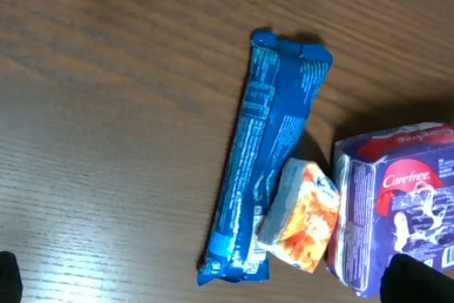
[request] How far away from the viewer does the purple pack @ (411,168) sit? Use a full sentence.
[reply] In camera coordinates, the purple pack has a depth of 27.9 centimeters.
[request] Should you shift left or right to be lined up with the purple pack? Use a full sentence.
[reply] In this image, the purple pack sits on the gripper's right.
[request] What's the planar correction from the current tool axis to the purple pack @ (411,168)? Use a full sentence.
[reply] The sideways and vertical offset from the gripper's axis to the purple pack @ (411,168) is 15.7 centimeters to the right and 6.9 centimeters down.
